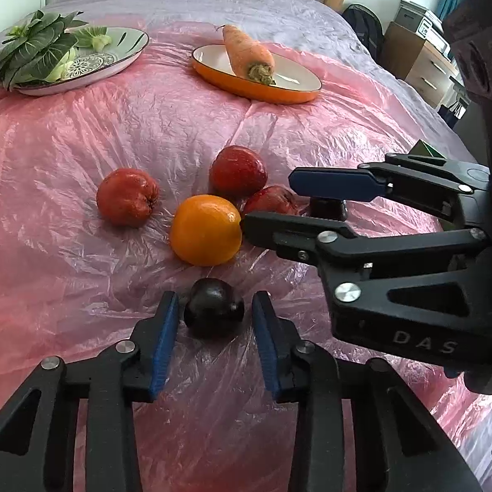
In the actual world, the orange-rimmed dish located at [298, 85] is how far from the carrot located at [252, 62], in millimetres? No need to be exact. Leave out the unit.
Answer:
81
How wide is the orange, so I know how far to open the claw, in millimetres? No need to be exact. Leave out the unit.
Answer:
35
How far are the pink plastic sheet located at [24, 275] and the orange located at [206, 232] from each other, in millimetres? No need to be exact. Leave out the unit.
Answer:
95
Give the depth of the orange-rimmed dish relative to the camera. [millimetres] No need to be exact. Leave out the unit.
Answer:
272
